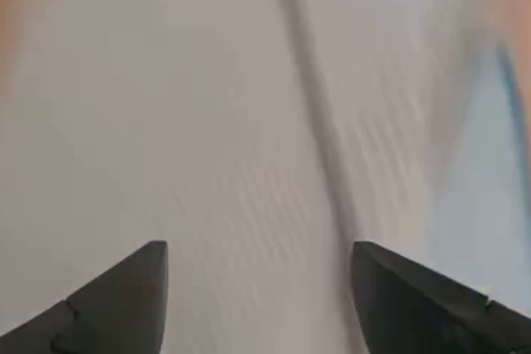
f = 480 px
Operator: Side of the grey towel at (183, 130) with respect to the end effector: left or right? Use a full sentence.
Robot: To grasp the grey towel at (183, 130), the jaws have to slide left.
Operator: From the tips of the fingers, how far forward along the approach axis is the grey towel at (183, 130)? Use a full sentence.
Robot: To be level with the grey towel at (183, 130), the gripper must still advance 2.9 in.
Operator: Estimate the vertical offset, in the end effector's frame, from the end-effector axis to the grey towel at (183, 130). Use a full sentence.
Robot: In the eye-in-hand camera, the up/down gap between the gripper's aim and the grey towel at (183, 130) is 0.4 in up.
